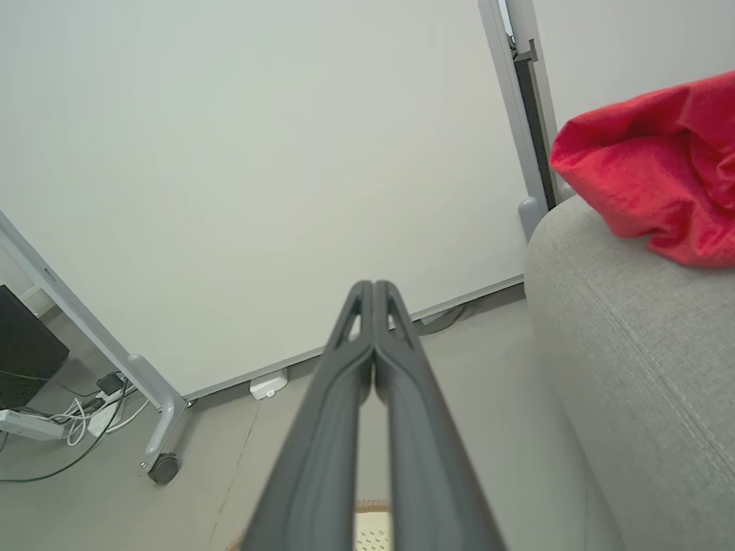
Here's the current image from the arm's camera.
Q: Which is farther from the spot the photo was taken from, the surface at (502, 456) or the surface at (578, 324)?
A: the surface at (502, 456)
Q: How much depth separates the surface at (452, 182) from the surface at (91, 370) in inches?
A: 38.9 inches
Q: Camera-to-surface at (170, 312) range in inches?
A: 33.5 inches
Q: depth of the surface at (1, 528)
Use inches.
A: 38.1 inches
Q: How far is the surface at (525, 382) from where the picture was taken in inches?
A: 26.5 inches
